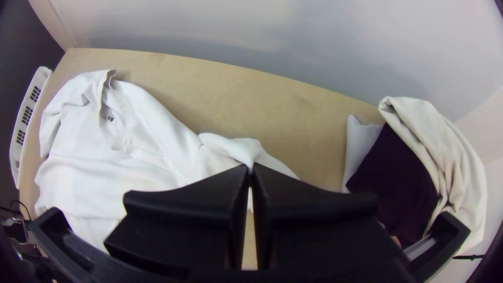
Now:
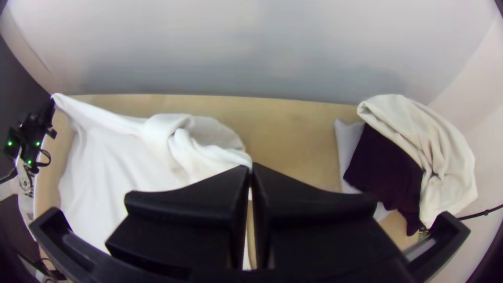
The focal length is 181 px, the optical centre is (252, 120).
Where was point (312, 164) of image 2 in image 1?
[313, 161]
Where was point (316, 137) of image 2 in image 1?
[324, 130]
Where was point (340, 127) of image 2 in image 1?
[353, 124]
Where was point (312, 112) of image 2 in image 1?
[324, 101]
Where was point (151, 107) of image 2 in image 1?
[148, 66]
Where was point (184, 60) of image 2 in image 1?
[194, 24]
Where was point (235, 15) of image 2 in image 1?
out of view
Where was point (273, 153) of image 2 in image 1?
[270, 139]
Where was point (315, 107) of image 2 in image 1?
[328, 96]
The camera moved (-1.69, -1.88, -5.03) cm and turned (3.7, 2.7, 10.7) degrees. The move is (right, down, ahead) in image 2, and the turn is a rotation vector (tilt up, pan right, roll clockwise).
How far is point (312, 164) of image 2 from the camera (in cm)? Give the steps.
Match in image 1: (313, 161)
Lens distortion: small
Without the rotation = (313, 161) rotated by (-3.7, -2.7, -10.7) degrees = (312, 161)
Disparity in y = 161 − 164 = -3 px, too small to triangulate
Depth by eye ≈ 29.8 cm
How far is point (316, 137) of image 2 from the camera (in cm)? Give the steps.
Match in image 1: (324, 130)
Lens distortion: too large to triangulate
Depth by eye ≈ 32.0 cm
